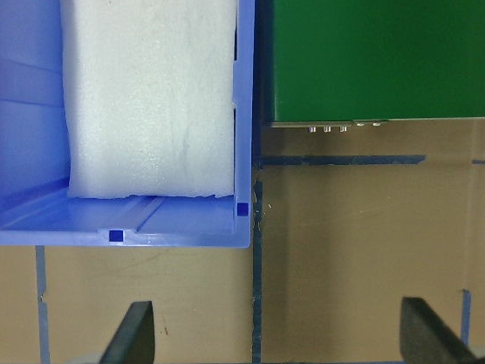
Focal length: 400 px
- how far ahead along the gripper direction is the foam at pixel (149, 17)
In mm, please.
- 254 mm.
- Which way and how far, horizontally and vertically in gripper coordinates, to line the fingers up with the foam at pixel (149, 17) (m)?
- 0.105 m to the left, 0.172 m up.
